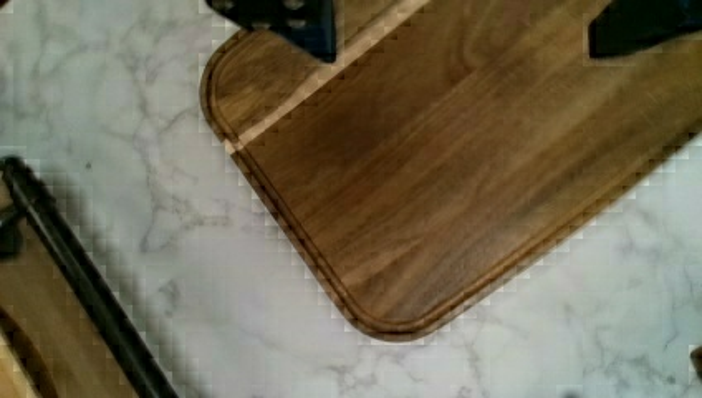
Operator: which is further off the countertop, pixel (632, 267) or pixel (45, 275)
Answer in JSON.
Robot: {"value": "pixel (45, 275)"}
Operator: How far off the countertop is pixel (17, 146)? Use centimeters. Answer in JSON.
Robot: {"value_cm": 0.0}
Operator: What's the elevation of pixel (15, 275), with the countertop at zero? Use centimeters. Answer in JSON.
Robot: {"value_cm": 7.8}
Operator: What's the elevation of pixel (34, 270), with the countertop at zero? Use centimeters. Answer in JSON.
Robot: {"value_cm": 5.7}
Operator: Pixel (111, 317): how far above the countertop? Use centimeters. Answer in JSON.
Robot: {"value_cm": 8.9}
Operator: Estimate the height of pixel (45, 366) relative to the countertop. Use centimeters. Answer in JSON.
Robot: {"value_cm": 10.3}
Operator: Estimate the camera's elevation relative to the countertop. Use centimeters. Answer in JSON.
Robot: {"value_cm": 43.8}
